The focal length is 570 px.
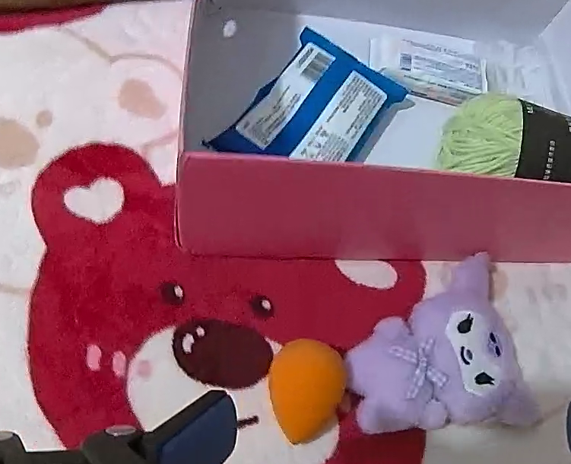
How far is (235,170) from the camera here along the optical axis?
0.237m

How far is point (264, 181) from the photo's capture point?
24.6 cm

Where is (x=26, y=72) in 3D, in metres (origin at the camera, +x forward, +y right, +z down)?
(0.354, -0.182, -0.109)

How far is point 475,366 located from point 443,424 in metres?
0.037

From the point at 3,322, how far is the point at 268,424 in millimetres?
158

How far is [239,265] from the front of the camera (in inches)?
12.72

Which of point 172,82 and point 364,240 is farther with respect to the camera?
point 172,82

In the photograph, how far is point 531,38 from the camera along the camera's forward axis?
422 millimetres

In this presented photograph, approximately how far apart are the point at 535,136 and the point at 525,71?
11.4cm

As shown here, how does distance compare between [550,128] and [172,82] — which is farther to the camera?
[172,82]

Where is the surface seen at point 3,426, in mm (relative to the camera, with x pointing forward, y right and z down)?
(260, -153, 97)

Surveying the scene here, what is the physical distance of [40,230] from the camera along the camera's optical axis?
1.030 feet

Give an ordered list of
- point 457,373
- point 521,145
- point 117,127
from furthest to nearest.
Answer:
1. point 117,127
2. point 521,145
3. point 457,373

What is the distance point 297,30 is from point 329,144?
11.7 centimetres

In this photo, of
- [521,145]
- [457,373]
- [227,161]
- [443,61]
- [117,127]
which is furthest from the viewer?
[443,61]

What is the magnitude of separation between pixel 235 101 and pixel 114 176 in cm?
9.3

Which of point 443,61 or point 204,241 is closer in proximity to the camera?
point 204,241

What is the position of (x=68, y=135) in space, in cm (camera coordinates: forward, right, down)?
(34.2, -14.0, -6.2)

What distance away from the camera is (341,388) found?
280 millimetres

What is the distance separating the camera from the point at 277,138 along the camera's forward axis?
34.1 cm

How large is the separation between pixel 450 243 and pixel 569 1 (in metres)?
0.237

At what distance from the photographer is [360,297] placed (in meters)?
0.327

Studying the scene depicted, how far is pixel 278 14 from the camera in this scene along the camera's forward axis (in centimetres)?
41.0
